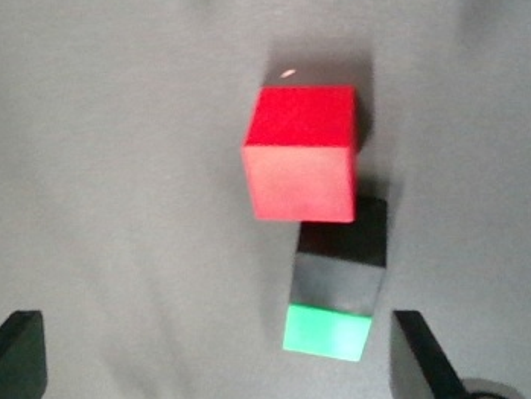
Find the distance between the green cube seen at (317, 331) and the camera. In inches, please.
Approximately 9.6in.
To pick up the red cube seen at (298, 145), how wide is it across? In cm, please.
Roughly 3.6cm.
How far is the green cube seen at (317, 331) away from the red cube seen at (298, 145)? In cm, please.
Estimated: 9.8cm.
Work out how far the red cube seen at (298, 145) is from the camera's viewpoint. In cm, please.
Around 18.6cm.
